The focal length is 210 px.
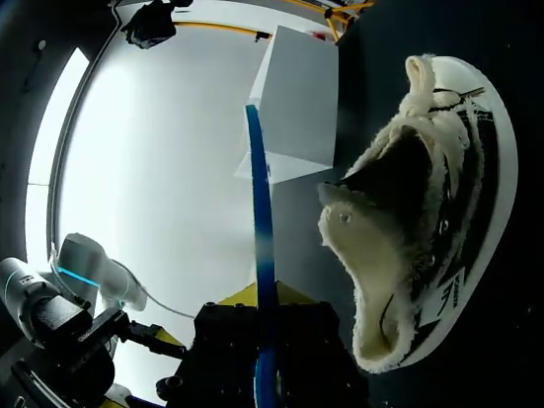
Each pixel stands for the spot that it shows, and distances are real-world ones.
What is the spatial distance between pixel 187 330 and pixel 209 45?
2345 millimetres

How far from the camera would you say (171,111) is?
132.4 cm

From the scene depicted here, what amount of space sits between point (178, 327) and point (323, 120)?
5.785 feet

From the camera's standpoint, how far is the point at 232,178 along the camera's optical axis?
4.813ft

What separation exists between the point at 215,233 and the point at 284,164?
3.955 ft

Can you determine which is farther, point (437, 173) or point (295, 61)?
point (295, 61)

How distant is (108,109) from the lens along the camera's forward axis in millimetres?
1206

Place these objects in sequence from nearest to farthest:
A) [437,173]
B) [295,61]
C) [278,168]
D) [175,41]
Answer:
[437,173] → [295,61] → [278,168] → [175,41]

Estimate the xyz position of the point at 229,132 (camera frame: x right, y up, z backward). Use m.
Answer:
(-0.305, 0.515, -1.426)

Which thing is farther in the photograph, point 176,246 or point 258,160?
point 176,246

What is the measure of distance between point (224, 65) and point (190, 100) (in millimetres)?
388

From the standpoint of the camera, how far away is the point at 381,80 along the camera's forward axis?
22.2 cm

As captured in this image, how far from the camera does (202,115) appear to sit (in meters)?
1.373

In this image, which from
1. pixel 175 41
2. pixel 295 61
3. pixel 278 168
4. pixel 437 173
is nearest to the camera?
pixel 437 173

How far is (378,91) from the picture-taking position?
230mm

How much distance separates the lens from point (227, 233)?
148.9cm

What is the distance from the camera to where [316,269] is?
1.104 feet

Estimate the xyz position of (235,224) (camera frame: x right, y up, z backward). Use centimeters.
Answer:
(-26.5, -15.0, -149.5)

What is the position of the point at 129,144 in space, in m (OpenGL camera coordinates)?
(-1.082, 0.462, -1.279)

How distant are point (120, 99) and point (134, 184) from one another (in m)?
0.763

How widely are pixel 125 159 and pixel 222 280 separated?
120.4 cm

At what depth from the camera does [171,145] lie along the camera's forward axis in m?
1.352
